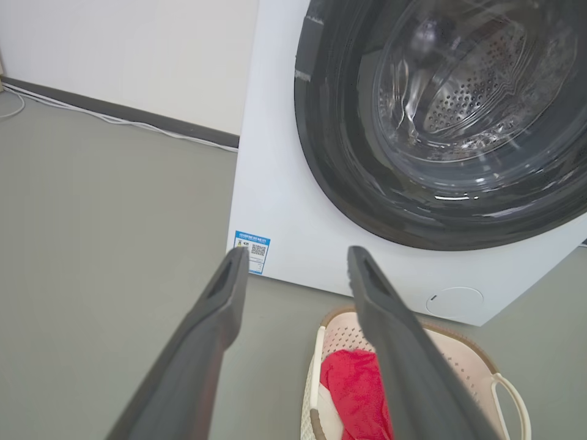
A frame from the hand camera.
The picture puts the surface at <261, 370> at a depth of fifty-one centimetres.
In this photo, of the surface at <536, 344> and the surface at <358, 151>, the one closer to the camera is the surface at <358, 151>.
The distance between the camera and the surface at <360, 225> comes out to forty-six centimetres.
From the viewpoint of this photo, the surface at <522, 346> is sixty-four centimetres away.
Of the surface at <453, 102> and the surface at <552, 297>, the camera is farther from the surface at <552, 297>.
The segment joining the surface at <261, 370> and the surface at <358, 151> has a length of thirty-nine centimetres.
